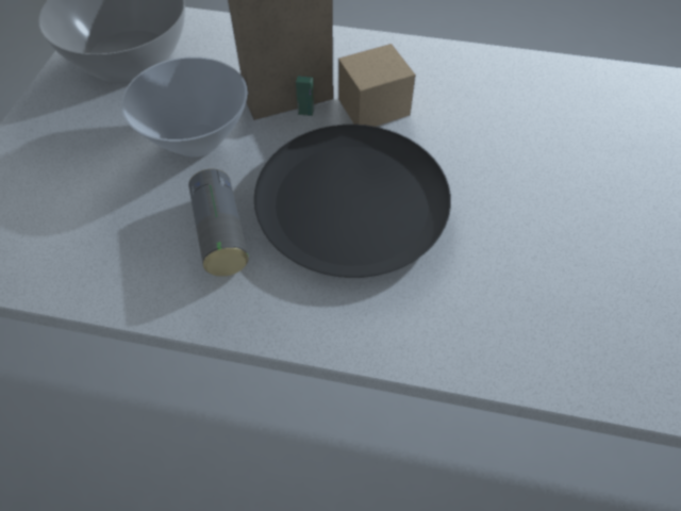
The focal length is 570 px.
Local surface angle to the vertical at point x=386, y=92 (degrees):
0 degrees
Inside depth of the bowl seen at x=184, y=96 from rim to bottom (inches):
3 inches
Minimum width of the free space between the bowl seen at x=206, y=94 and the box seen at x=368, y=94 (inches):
5 inches
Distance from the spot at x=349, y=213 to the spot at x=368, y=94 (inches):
7 inches
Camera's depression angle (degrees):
56 degrees
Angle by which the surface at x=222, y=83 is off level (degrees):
61 degrees
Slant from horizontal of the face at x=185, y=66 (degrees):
67 degrees
